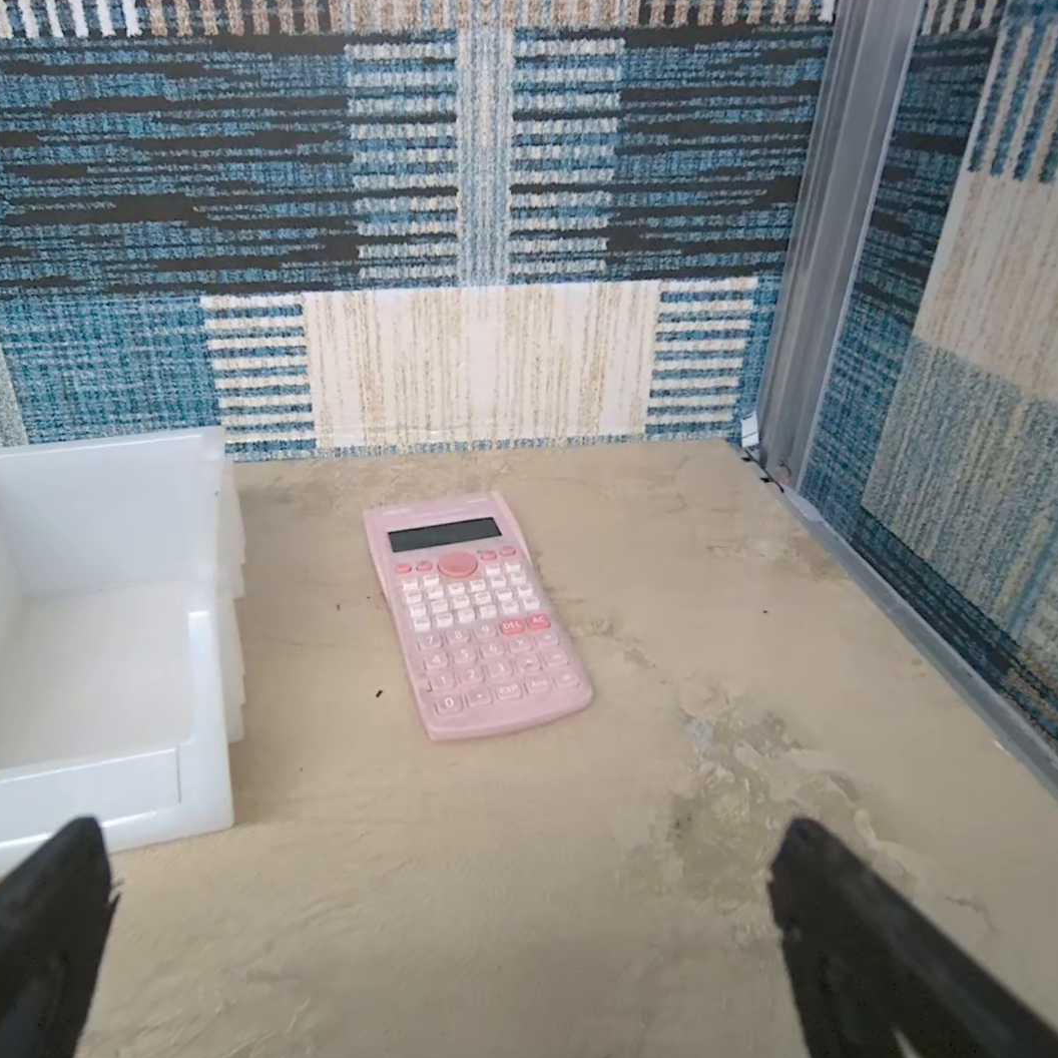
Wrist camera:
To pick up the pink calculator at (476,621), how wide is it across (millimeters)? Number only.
74
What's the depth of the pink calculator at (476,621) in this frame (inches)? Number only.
12.4
